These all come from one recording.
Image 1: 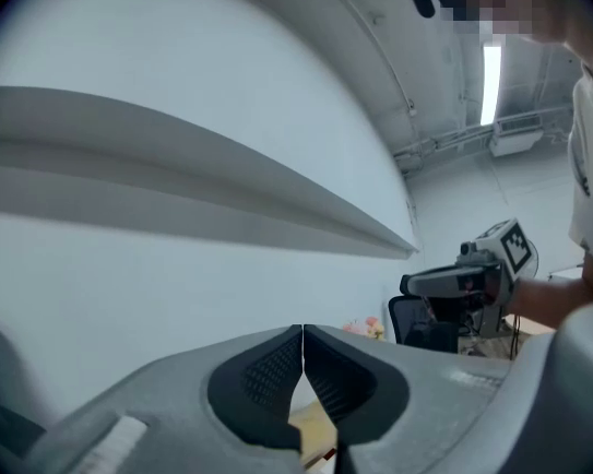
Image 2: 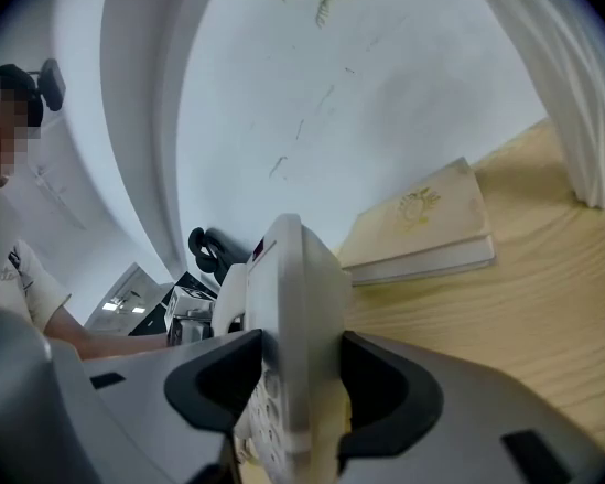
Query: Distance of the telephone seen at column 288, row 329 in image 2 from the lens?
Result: 3.0 inches
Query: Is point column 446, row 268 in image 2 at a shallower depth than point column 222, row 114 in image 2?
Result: yes
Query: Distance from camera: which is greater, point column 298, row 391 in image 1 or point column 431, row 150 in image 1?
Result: point column 431, row 150 in image 1
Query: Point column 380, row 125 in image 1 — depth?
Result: 74.3 inches
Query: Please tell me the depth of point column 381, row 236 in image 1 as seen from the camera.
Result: 46.4 inches
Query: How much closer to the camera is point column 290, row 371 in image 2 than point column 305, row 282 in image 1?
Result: 19.9 inches
